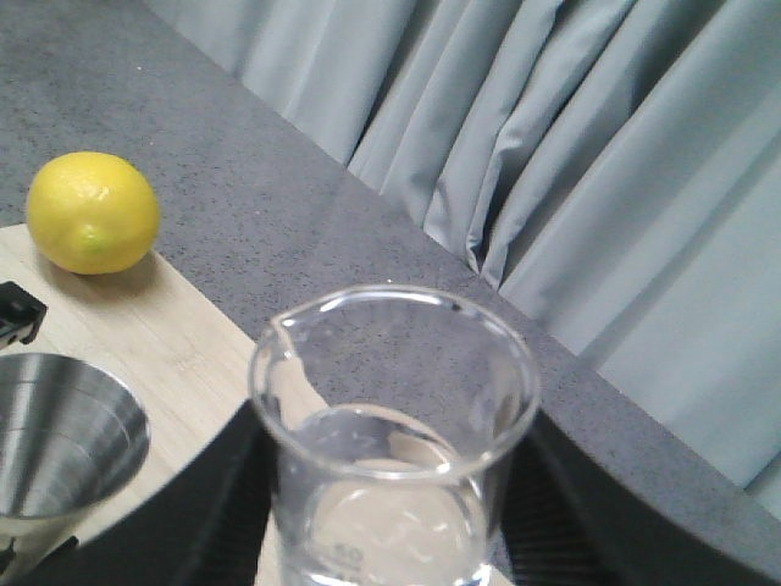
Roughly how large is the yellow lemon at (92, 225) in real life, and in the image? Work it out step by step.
True size ≈ 6.6 cm
Edges: (92, 151), (92, 274)
Size in the image = 274 - 151 = 123 px
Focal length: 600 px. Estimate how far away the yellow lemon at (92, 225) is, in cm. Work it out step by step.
Depth = focal length · true size / size in the image = 600 · 6.6 / 123 = 32.2 cm
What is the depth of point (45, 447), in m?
0.14
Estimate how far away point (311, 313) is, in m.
0.11
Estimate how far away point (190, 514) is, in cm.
7.5
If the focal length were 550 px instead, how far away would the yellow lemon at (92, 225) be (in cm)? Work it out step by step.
Depth = focal length · true size / size in the image = 550 · 6.6 / 123 = 29.5 cm
